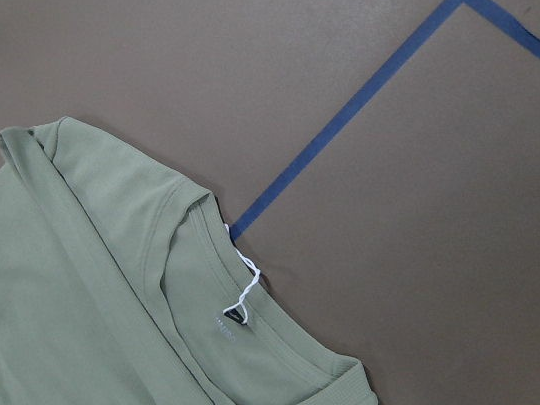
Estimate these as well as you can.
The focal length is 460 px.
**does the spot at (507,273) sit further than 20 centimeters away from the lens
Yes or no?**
Yes

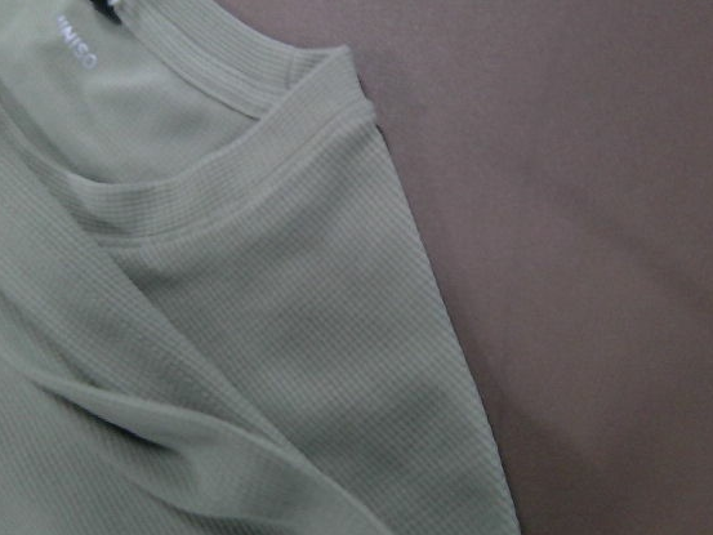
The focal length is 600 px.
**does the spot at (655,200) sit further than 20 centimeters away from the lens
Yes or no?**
No

